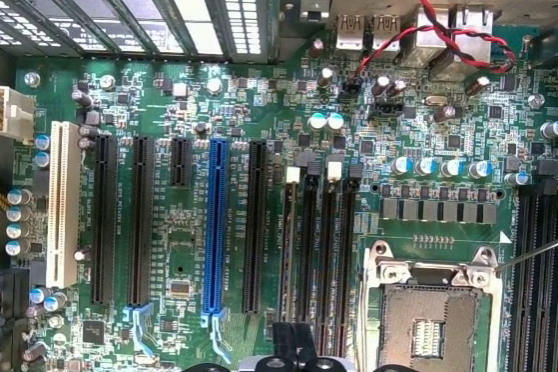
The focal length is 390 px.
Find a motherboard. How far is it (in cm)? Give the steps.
Position in the image: (213, 202)
Edge pixels: (11, 242), (519, 209)
Size in the image = √((519 - 11)² + (242 - 209)²) = 509 px
Actual size ≈ 27.2 cm
Distance from the camera = focal length × actual size / size in the image = 390 × 27.2 / 509 = 20.8 cm
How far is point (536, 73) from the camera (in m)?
0.206
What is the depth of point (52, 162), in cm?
19.9
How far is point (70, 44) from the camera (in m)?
0.199
